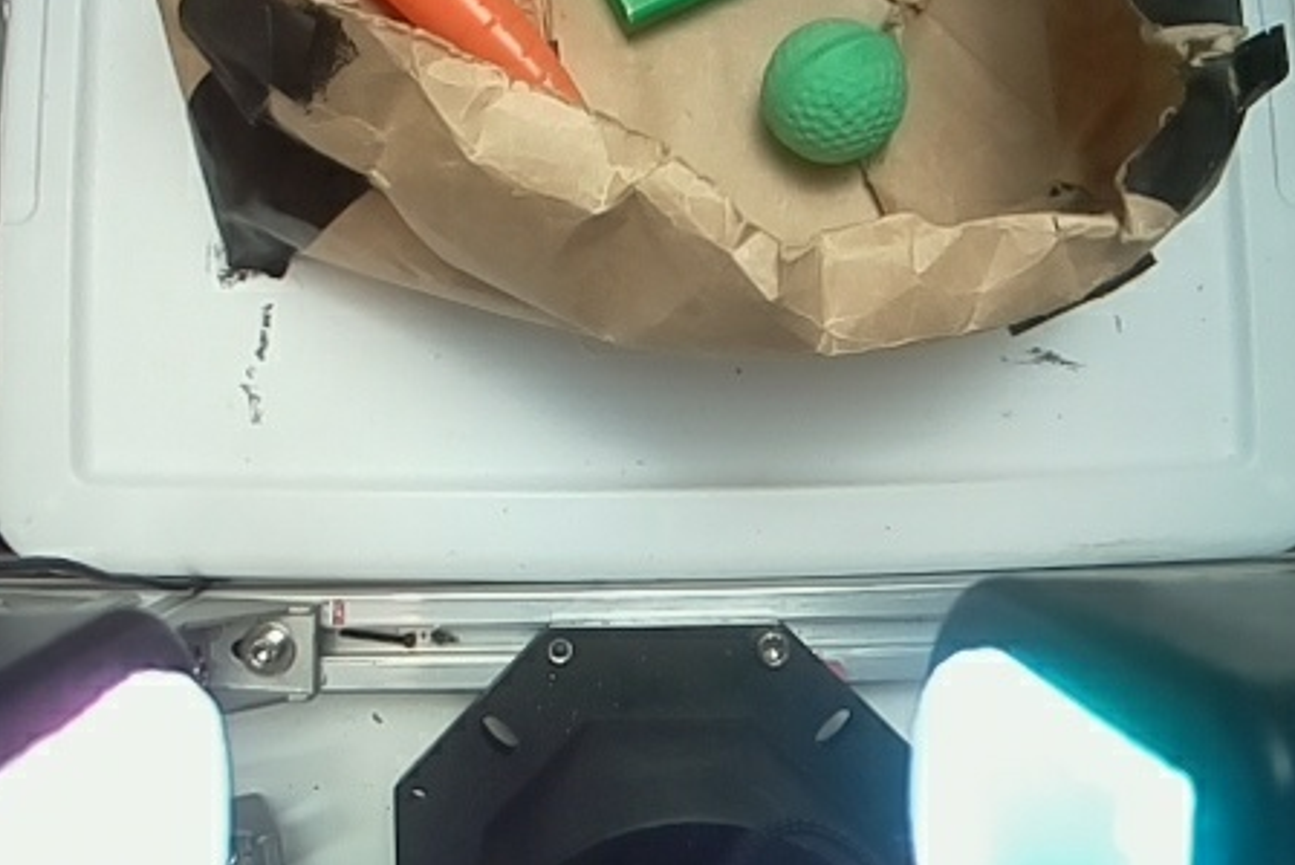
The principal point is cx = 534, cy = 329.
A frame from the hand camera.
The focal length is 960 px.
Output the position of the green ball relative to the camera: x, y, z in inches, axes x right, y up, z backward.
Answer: 3.1, 2.5, -10.1
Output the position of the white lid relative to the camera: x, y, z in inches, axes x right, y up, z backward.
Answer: 1.2, -1.4, -11.1
